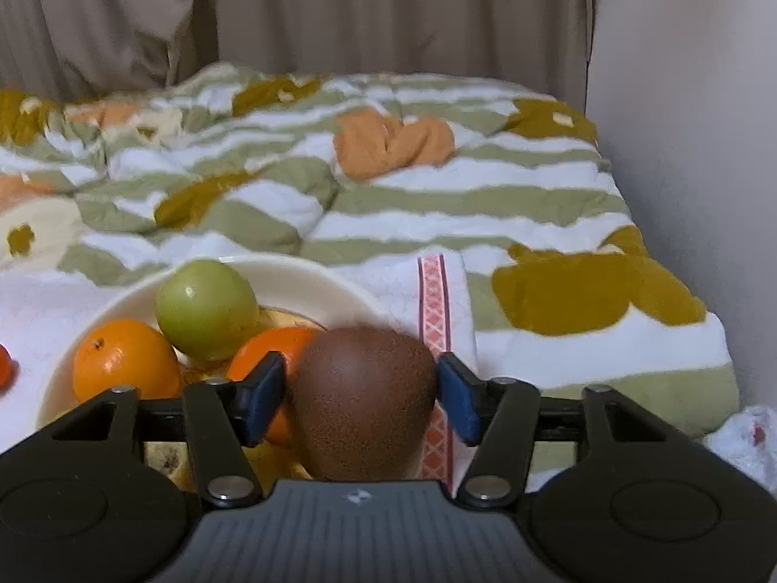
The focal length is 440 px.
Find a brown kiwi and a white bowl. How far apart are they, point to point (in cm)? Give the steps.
Brown kiwi: at (362, 384), depth ~ 11.7 cm
White bowl: at (291, 284), depth ~ 24.8 cm
Gap in the image plane ~ 4.4 cm
Depth gap = 24.8 - 11.7 = 13.1 cm
Total distance = sqrt(gap in the image plane**2 + depth gap**2) = sqrt(4.4**2 + 13.1**2) = 13.8 cm
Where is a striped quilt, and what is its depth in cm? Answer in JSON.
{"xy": [111, 204], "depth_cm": 70.5}
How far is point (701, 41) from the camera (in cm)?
49.1
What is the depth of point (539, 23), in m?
1.065
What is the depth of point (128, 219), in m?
0.678
